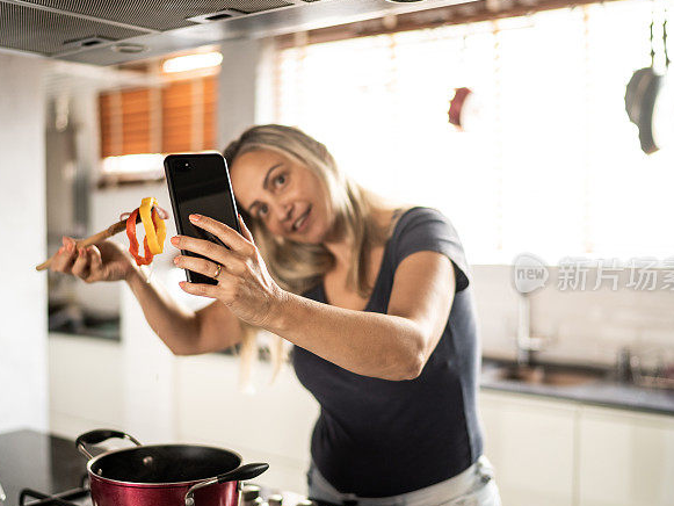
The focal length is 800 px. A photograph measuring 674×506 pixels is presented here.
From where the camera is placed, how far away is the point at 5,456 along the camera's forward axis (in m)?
1.58

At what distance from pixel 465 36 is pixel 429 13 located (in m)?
0.17

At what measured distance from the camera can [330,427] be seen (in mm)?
1459

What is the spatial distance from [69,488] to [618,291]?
207cm

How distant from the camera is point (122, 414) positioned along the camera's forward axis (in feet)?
11.9

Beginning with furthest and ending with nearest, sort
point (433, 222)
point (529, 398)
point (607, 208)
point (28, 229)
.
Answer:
point (607, 208)
point (529, 398)
point (28, 229)
point (433, 222)

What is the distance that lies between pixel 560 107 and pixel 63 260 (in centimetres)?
211

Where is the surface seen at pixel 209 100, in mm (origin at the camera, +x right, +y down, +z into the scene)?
(-652, -779, 4099)

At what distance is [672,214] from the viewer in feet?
8.85

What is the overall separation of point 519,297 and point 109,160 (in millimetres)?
2529

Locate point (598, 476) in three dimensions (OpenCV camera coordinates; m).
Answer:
(0.73, 0.63, 2.27)

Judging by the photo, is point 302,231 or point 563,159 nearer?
point 302,231

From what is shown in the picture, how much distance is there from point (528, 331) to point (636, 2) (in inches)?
46.6

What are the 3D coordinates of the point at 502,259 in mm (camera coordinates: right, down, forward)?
(625, 25, 3051)

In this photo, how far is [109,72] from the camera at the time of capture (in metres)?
4.07

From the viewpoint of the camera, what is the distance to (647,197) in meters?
2.75

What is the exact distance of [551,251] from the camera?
9.70 ft

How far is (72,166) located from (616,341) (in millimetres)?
3112

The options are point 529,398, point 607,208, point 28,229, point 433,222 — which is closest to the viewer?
point 433,222

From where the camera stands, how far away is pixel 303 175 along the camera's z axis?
143cm

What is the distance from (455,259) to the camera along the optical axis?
49.4 inches

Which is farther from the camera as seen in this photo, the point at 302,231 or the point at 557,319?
the point at 557,319

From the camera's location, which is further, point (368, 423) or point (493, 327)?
point (493, 327)
